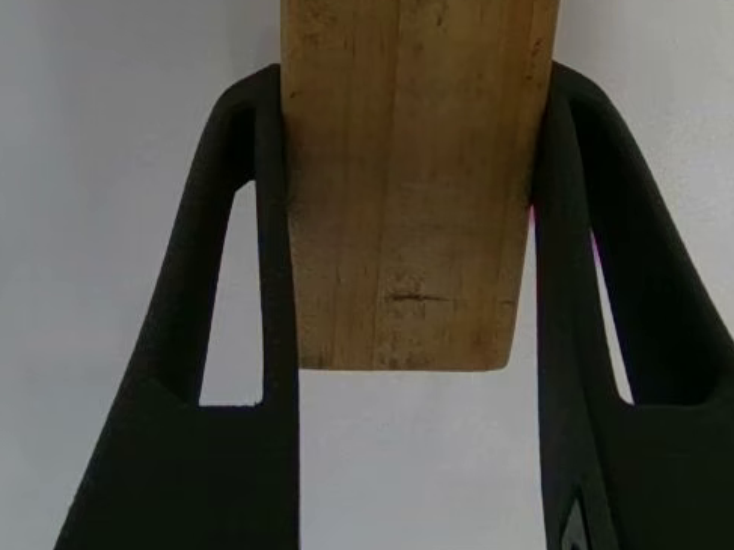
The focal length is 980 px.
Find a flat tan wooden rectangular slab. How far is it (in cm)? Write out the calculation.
Position in the image: (413, 121)
Edge pixels: (287, 123), (537, 127)
Span in the image = √((537 − 287)² + (127 − 123)²) = 250 px
Real span ≈ 3.1 cm
Depth = focal length × real span / span in the image = 980 × 3.1 / 250 = 12.2 cm
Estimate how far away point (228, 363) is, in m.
0.208
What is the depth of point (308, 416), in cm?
21.6
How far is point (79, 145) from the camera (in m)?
0.189
